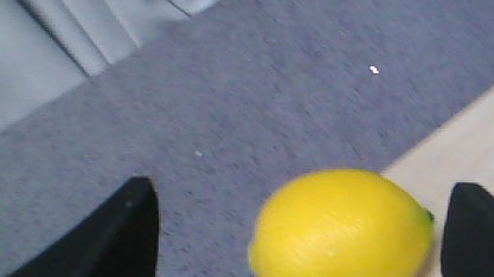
how far to strafe and how far to raise or lower to aim at the lemon
Use centimetres.
Answer: Right 1.9 centimeters, down 9.6 centimeters.
How far forward is the lemon, measured from the fingertips along where the gripper points (centimetres)?
Answer: 11.4 centimeters.
